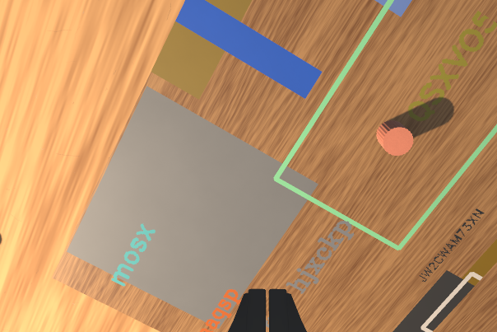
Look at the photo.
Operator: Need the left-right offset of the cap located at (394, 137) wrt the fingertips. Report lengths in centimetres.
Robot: Right: 8.8 centimetres
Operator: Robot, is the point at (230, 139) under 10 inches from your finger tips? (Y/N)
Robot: Y
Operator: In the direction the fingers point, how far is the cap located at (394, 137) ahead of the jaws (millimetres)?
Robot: Approximately 134 millimetres
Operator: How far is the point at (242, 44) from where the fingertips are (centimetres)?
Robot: Approximately 18.3 centimetres
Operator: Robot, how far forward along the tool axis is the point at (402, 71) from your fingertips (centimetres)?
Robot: Approximately 15.5 centimetres
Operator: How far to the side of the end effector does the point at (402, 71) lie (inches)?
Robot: Right: 3.8 inches
